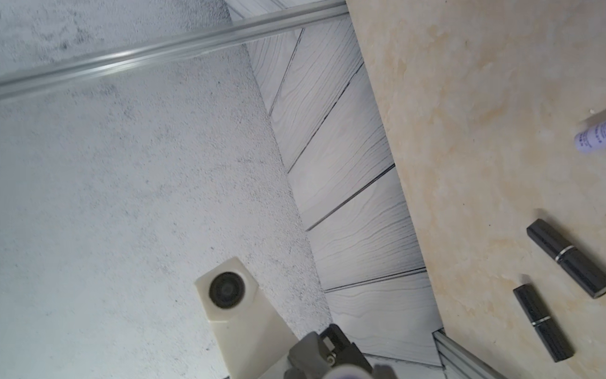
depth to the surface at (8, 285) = 0.624m.
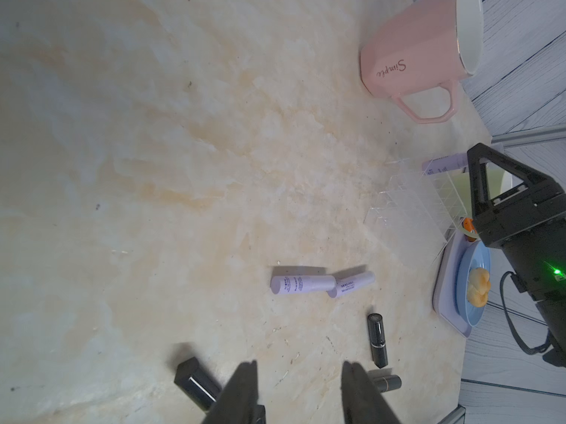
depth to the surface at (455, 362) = 0.592m.
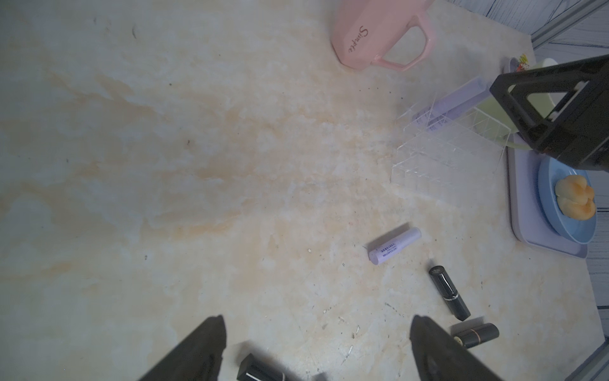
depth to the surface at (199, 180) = 0.200m.
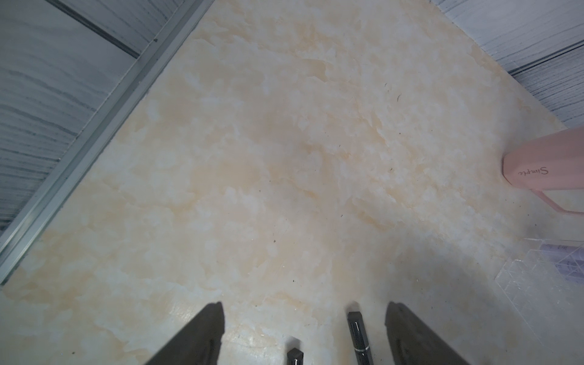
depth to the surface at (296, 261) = 0.260m.
